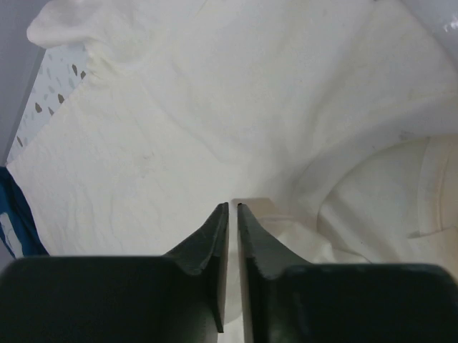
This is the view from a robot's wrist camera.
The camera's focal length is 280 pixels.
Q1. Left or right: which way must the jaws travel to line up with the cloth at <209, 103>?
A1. Left

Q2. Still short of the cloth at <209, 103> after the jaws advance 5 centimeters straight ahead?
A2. Yes

